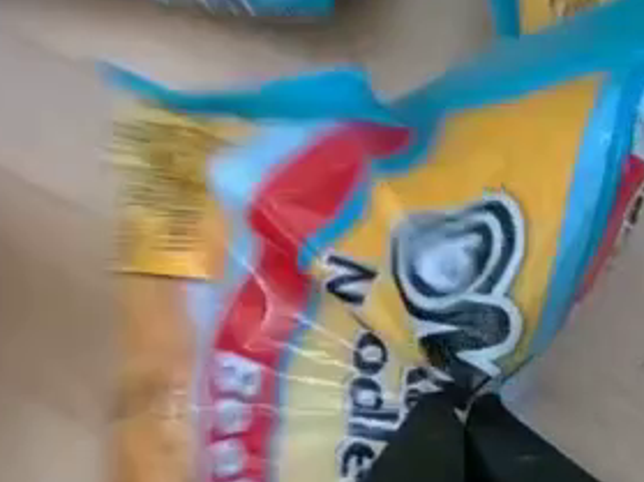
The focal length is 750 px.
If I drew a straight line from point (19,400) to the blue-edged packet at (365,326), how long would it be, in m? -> I'd say 0.116 m.
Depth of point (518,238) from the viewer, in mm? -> Somewhere near 104 mm.
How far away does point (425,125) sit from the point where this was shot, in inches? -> I'd estimate 4.7 in.
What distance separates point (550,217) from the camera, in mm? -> Approximately 103 mm.
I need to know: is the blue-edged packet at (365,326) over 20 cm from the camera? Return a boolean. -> false
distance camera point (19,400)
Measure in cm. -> It's 19.6 cm away.
